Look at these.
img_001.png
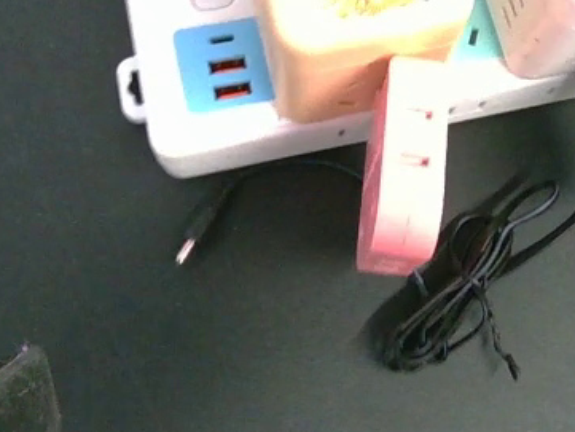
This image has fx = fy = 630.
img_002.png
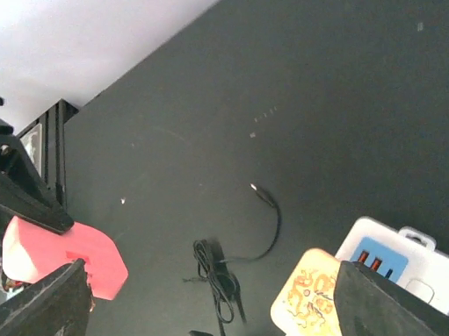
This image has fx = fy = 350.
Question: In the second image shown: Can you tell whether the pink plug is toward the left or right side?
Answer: left

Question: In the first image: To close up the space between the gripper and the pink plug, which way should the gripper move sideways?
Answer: right

